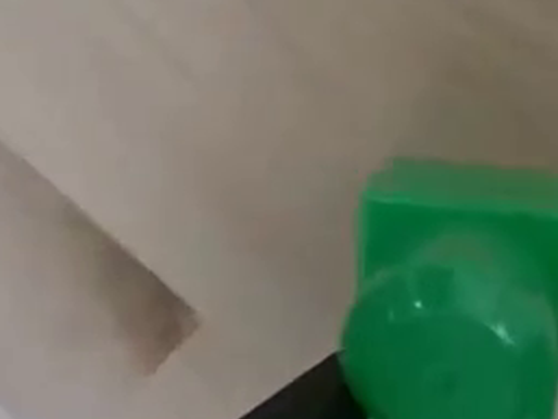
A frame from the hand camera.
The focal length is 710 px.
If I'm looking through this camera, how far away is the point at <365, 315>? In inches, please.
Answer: 3.4
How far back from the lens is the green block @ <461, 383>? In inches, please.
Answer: 3.3
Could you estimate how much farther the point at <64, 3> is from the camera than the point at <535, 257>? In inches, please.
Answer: 1.1
